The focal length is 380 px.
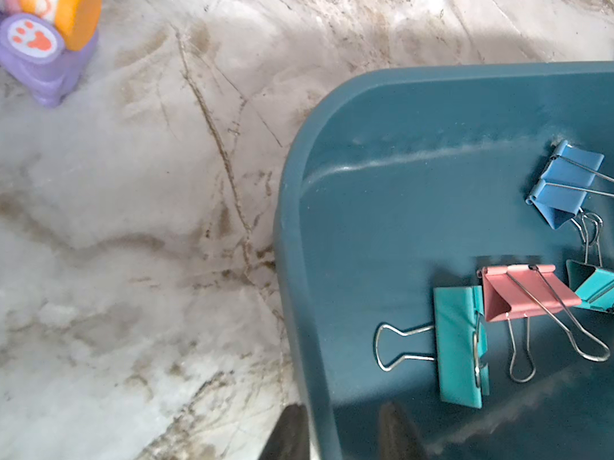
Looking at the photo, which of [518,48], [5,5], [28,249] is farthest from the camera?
[518,48]

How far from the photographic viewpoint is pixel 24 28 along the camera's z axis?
12.3 centimetres

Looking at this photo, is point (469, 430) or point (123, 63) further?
point (469, 430)

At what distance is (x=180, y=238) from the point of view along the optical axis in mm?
165

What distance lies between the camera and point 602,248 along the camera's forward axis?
0.23m

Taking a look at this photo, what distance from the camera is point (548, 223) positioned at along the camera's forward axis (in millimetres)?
223

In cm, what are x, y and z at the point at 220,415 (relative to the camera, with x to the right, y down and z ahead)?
(-3.3, 6.8, 16.2)

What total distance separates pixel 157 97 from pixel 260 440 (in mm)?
140

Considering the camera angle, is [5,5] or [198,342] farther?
[198,342]

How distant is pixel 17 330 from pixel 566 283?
0.27 meters

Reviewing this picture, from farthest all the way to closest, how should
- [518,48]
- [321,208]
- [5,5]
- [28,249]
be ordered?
[518,48] → [321,208] → [28,249] → [5,5]

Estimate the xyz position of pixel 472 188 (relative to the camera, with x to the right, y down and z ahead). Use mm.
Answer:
(94, -22, 209)

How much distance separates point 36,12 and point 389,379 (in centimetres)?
18.6

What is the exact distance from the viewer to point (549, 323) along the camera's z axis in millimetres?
214

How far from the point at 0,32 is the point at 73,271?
7.6 centimetres

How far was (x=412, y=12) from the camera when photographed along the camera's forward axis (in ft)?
0.70

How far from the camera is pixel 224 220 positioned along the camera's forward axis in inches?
6.70

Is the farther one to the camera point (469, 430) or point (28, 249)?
point (469, 430)

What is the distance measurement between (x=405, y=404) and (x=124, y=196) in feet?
0.49

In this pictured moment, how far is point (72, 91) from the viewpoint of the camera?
0.521 feet

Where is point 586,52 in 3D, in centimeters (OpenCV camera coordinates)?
(20.9, -12.4, 25.9)

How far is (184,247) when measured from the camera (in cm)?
16.5

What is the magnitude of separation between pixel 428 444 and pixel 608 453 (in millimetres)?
77
